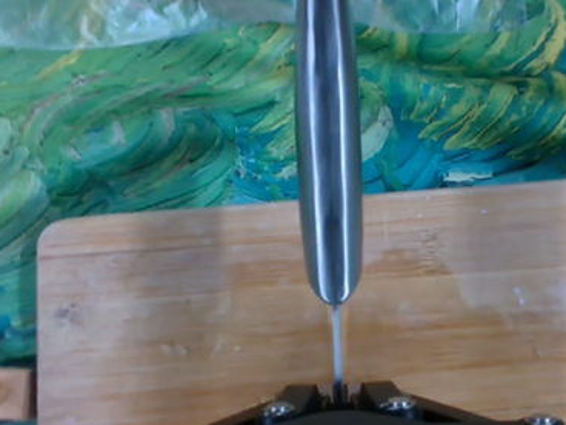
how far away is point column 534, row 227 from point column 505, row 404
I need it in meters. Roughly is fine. about 0.07 meters
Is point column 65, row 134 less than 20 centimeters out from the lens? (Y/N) N
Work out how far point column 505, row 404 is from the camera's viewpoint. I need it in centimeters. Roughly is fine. about 29 centimeters
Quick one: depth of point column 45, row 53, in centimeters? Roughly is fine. about 36 centimeters
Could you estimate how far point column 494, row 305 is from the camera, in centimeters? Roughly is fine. about 30 centimeters
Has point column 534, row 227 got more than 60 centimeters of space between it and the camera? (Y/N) N
